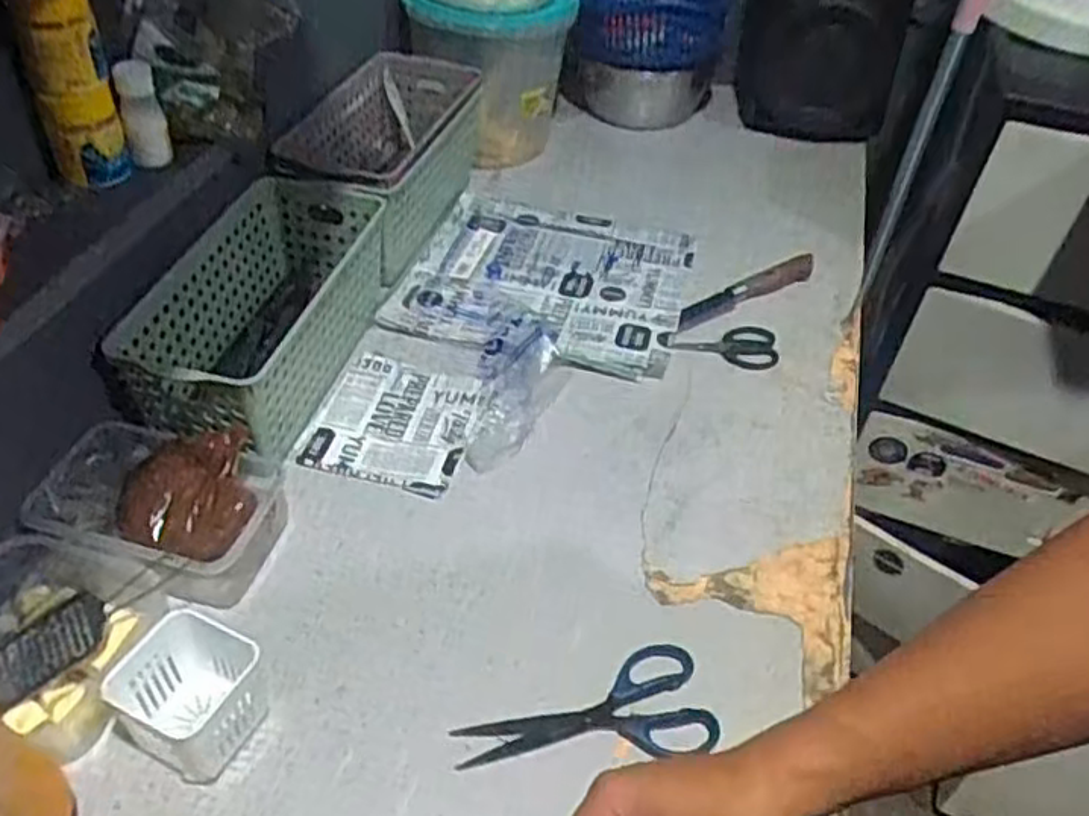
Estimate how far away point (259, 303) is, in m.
0.74
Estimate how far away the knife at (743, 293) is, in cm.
97.1
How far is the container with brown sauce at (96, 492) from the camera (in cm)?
68.6
